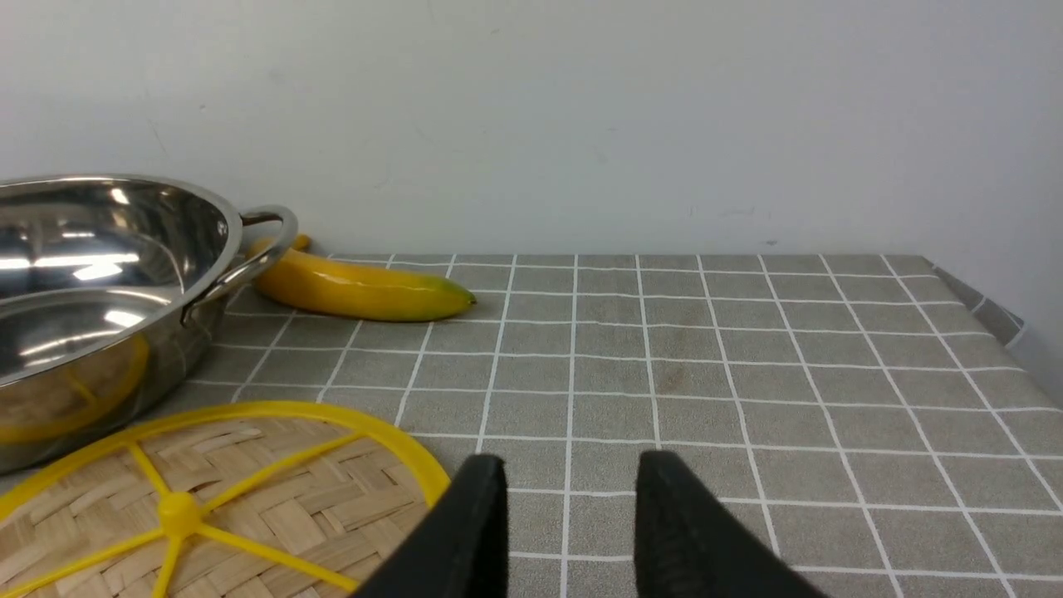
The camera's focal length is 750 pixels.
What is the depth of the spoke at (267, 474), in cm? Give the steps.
Real size ~ 7.6 cm
Opposite edges: (204, 506), (346, 435)
Size in pixels = sqrt((346 - 204)**2 + (506 - 435)**2) = 159 px
Depth = focal length * real size / size in pixels = 750 * 7.6 / 159 = 35.8 cm
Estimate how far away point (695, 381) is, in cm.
45.1
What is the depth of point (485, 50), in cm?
52.6
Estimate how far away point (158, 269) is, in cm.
52.0
